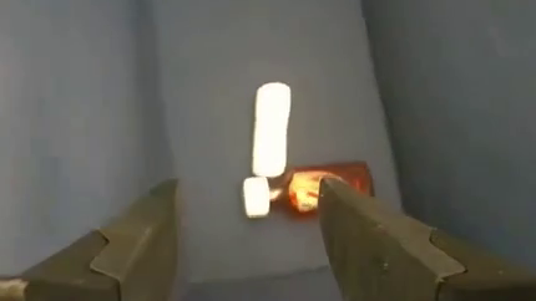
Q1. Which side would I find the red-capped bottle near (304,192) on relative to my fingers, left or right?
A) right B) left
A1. A

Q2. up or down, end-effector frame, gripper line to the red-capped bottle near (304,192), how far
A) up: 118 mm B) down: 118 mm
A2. B

